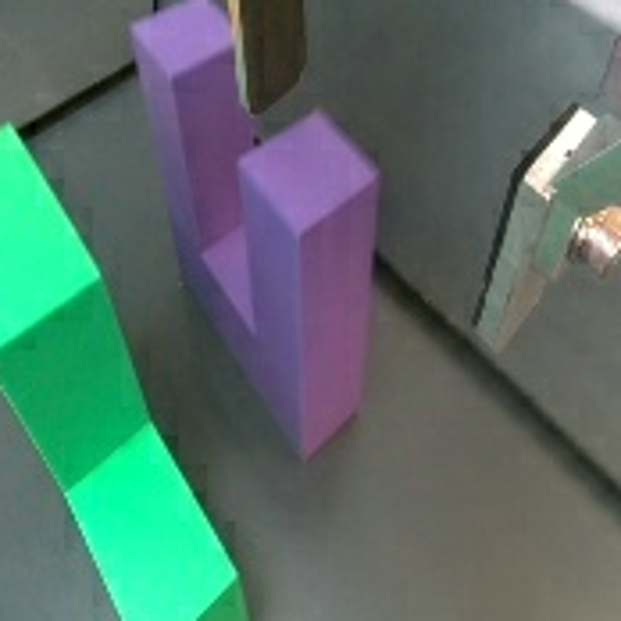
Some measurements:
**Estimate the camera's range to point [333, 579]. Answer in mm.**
Estimated at 208 millimeters.

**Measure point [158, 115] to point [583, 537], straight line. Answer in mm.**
Looks like 204 millimeters.

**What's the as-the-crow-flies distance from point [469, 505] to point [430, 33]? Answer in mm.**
Around 163 millimeters.

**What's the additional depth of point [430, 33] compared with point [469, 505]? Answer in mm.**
Point [430, 33] is 41 millimeters farther back.

